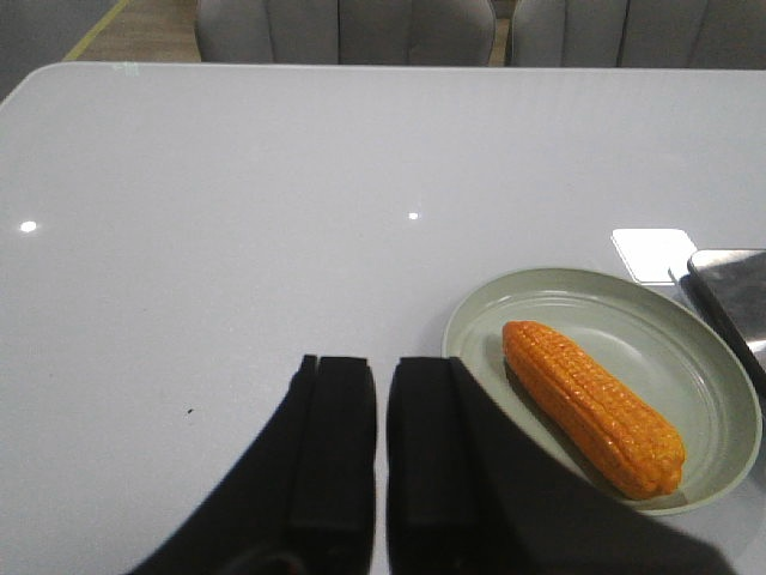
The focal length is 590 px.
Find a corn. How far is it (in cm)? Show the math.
Pixel: (631, 443)
Edges: (565, 431), (617, 380)
Span in the image = sqrt((617 - 565)**2 + (431 - 380)**2) = 73 px
Physical span ~ 4.4 cm
Distance from the camera = focal length * physical span / span in the image = 590 * 4.4 / 73 = 35.6 cm
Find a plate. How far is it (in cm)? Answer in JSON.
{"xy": [642, 336], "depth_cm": 43.2}
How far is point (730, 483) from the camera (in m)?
0.324
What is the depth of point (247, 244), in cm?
51.1
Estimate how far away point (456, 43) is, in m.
0.993
